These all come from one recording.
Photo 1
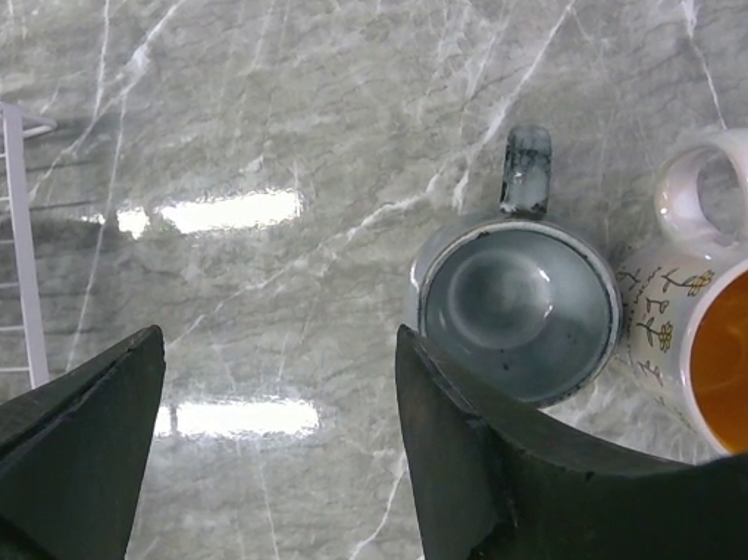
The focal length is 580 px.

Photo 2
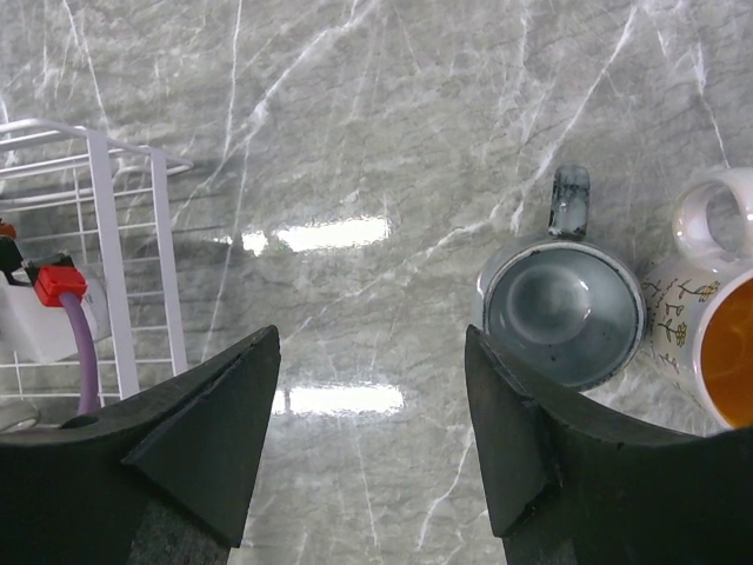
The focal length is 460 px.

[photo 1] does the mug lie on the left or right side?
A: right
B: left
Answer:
A
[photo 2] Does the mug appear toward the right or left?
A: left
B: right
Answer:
B
